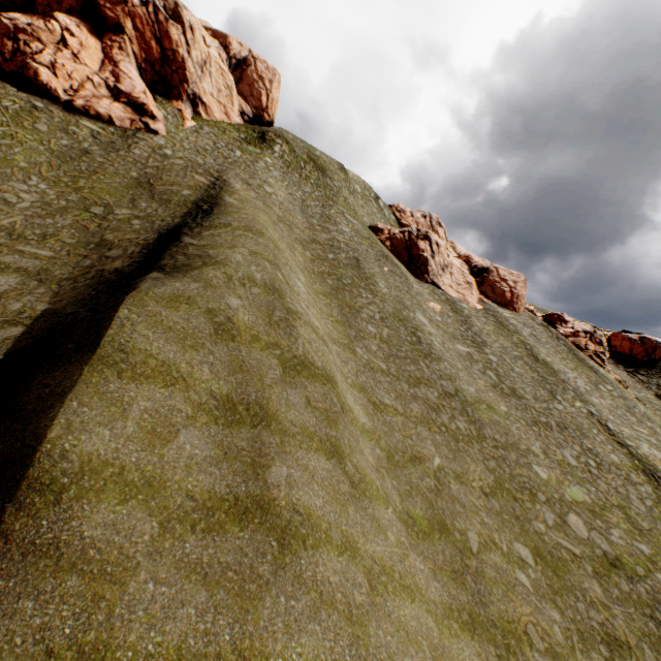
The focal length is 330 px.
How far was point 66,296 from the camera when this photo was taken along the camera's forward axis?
15.9 m

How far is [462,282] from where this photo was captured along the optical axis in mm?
45469

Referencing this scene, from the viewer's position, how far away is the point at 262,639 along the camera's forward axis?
7316 millimetres

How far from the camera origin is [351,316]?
25875mm

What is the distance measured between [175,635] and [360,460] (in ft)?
28.3

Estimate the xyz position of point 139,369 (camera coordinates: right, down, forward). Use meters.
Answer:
(-6.03, 1.23, 10.46)

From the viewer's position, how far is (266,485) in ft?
32.8

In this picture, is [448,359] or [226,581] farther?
[448,359]

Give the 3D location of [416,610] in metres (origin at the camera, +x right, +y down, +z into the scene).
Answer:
(2.81, 9.14, 10.77)

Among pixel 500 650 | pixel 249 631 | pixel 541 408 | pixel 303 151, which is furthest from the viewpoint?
pixel 303 151

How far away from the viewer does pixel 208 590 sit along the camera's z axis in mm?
7598

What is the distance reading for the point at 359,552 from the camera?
10.5 m

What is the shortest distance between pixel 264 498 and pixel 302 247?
981 inches

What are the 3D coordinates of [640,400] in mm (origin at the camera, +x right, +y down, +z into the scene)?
(39470, 8866, 42031)

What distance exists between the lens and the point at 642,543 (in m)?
20.3

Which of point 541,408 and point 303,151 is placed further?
point 303,151

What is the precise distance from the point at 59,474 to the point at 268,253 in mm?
14939

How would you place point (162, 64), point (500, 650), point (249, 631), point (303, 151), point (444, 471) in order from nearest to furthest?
1. point (249, 631)
2. point (500, 650)
3. point (444, 471)
4. point (162, 64)
5. point (303, 151)

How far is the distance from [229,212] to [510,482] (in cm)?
2584

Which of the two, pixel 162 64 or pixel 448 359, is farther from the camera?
pixel 162 64

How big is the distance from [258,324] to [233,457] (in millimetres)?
6124

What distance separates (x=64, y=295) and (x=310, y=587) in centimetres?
1666

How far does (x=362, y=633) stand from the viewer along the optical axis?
864 cm
